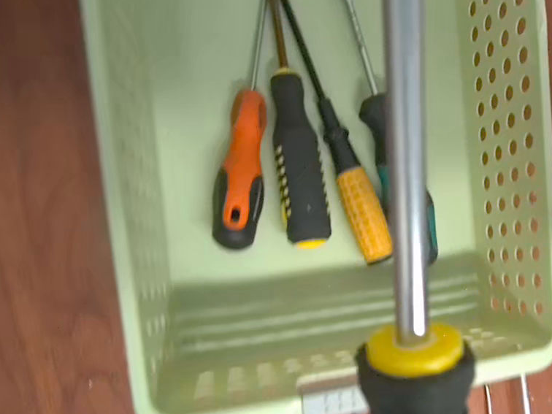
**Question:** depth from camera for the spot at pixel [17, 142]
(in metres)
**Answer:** ~0.308 metres

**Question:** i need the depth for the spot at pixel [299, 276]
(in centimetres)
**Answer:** ~30.9 centimetres

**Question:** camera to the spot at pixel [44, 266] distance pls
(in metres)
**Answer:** ~0.303 metres

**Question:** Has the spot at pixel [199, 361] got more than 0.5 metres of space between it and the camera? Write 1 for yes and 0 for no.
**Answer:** 0

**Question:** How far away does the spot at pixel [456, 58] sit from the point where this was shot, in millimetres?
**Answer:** ~330 millimetres

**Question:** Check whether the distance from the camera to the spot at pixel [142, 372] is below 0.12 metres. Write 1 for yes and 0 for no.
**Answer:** 0

